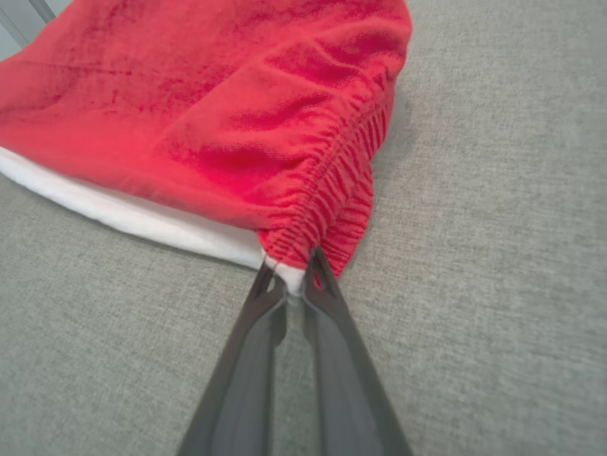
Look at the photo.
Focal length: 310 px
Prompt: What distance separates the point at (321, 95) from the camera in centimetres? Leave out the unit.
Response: 10.9

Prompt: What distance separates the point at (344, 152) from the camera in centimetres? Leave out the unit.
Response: 10.3

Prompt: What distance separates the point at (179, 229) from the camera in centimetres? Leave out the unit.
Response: 12.8

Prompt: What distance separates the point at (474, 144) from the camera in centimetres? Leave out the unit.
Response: 12.5

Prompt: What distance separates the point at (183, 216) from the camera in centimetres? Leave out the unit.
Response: 13.0

